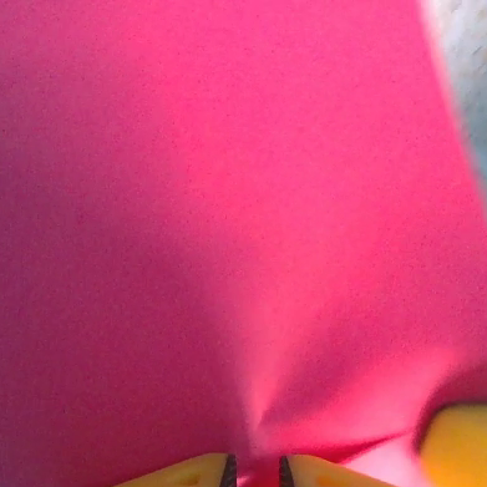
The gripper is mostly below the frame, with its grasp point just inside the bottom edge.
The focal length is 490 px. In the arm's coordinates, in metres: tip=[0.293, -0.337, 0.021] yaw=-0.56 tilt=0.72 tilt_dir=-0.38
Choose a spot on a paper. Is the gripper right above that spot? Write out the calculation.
Paper: at (161, 233)
Where the gripper would land: (247, 467)
Offset right in the image ≈ -0.013 m
Offset up in the image ≈ 0.047 m
Image right, in the arm's axes = (cos(yaw), sin(yaw)) = (cos(-0.56), sin(-0.56)) = (0.847, -0.531)
Image up, in the arm's axes = (-sin(yaw), cos(yaw)) = (0.531, 0.847)
Move = offset right × image right + offset up × image up = -0.013 × (0.847, -0.531) + 0.047 × (0.531, 0.847) = (0.014, 0.047) m
New position = tip + move = (0.293, -0.337) + (0.014, 0.047) = (0.307, -0.290) m
Length of the move = √(0.014² + 0.047²) = 0.049 m
Lined up (within 0.02 m)? 0.049 ≥ 0.02, so no
